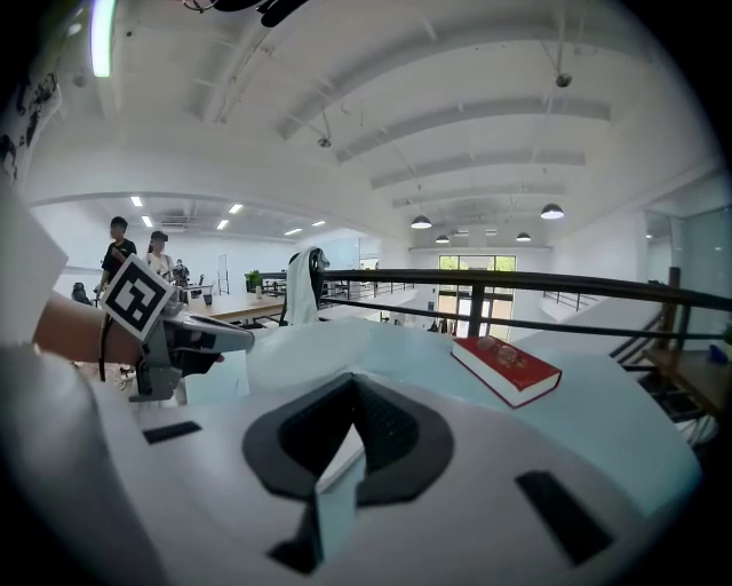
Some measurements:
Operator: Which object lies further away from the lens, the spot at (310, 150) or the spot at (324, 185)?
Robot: The spot at (324, 185).
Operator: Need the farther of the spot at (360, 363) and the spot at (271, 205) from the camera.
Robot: The spot at (271, 205).
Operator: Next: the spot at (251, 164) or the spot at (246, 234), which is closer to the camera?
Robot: The spot at (251, 164).
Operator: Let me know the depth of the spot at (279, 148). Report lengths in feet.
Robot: 8.2 feet.
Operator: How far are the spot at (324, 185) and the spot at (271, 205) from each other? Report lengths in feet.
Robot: 4.4 feet.
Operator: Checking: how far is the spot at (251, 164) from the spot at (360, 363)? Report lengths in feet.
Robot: 11.3 feet.
